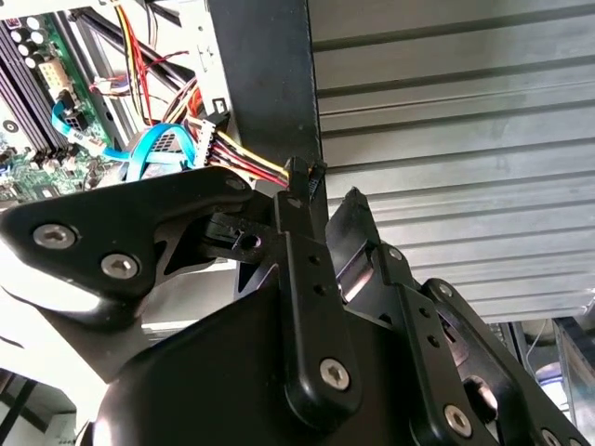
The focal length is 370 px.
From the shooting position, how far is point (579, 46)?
0.30 m

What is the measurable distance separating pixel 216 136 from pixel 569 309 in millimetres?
591

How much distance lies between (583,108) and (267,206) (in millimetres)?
362

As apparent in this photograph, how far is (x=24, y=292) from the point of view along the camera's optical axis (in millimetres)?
63

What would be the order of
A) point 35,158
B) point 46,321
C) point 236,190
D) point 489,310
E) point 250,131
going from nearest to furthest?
point 46,321, point 236,190, point 250,131, point 35,158, point 489,310

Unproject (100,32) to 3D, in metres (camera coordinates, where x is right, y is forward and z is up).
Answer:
(-0.129, 0.240, 0.125)

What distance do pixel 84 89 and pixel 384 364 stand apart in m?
0.33

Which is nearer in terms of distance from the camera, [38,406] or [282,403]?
[282,403]

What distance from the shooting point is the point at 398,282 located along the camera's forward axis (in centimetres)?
10.7

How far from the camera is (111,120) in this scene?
0.33 m

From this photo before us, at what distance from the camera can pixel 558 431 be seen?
0.08 meters

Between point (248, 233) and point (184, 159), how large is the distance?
177 millimetres

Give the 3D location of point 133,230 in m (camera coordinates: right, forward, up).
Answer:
(-0.034, 0.078, -0.002)

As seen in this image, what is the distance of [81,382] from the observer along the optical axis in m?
0.06

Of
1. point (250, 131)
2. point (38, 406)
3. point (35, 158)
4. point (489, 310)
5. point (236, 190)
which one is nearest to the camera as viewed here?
point (236, 190)

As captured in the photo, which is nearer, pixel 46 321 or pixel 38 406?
pixel 46 321

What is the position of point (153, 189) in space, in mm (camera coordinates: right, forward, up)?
(-36, 92, 8)

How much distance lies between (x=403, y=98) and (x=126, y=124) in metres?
0.25

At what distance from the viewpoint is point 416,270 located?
0.47 metres

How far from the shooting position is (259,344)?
0.235 feet

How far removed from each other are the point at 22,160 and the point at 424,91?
0.38 m

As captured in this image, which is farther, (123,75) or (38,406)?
(38,406)

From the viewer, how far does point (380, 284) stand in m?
0.11
